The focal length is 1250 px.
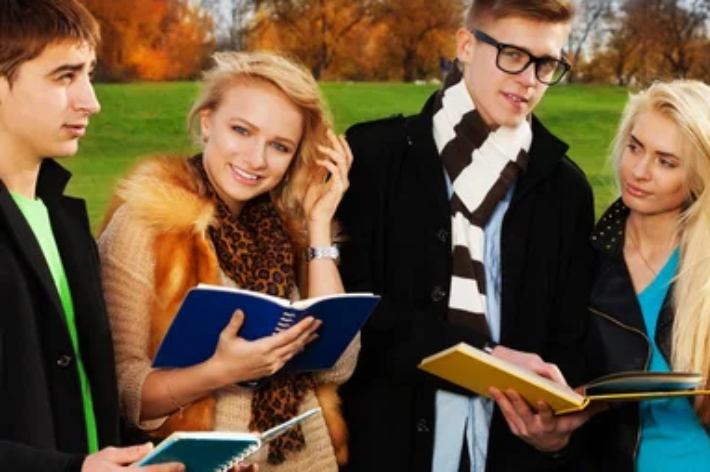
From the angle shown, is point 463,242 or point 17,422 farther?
point 463,242

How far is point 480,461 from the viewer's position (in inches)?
137

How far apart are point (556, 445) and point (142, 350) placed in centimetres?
114

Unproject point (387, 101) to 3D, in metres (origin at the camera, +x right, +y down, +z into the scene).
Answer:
(1.30, -5.40, 49.97)

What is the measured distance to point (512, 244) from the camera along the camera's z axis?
11.5 feet

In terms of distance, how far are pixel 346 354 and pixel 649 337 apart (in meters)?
0.85

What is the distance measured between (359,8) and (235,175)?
230 ft

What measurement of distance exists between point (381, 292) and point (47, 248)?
1110mm

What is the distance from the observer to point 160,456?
2.34 meters

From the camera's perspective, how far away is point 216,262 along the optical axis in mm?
3039

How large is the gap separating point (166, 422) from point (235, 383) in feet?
0.64

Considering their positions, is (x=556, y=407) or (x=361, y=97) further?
(x=361, y=97)

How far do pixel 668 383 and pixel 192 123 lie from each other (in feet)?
4.48

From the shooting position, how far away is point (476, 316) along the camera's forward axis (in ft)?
11.3

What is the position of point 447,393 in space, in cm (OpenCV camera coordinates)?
(26, 44, 347)

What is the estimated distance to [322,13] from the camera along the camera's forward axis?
69.9m

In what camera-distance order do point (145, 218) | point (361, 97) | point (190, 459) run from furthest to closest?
1. point (361, 97)
2. point (145, 218)
3. point (190, 459)

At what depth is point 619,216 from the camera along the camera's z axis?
3.59 m

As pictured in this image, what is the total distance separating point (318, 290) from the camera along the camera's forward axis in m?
3.19

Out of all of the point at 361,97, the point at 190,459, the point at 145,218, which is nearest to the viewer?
the point at 190,459

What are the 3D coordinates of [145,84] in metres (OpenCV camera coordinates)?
(-8.88, -6.43, 53.00)

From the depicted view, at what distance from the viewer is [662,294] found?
343 cm
